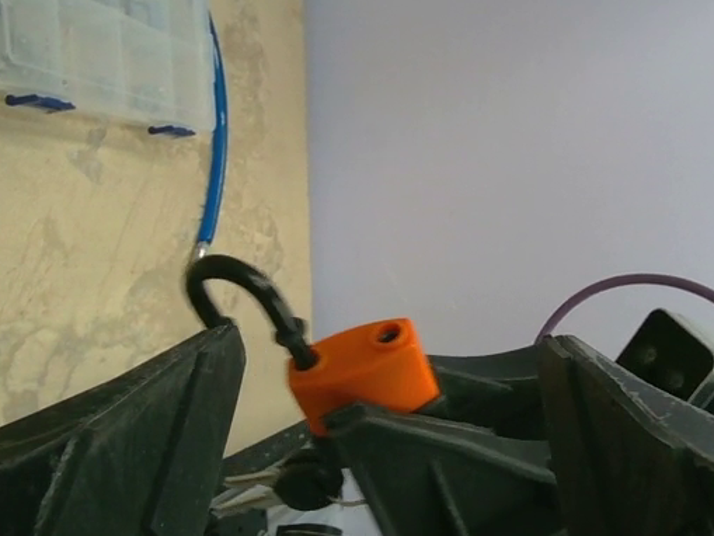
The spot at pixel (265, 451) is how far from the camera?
64.8 cm
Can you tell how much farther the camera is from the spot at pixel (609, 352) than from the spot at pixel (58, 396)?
25.8 cm
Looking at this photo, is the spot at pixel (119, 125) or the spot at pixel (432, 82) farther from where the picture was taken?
The spot at pixel (432, 82)
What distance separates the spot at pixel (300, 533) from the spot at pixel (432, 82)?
54.9 cm
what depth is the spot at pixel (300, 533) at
47.1 cm
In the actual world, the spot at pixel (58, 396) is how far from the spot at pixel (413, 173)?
48.8 cm
